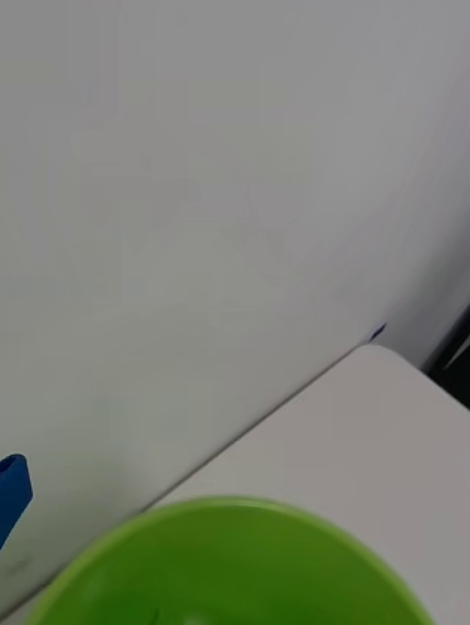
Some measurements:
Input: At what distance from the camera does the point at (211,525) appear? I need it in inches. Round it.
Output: 10 in
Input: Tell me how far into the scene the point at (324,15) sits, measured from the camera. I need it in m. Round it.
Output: 0.24 m
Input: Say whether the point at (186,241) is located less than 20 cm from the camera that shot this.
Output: nope
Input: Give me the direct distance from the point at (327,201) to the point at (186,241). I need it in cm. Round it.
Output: 12 cm
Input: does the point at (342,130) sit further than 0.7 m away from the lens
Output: nope
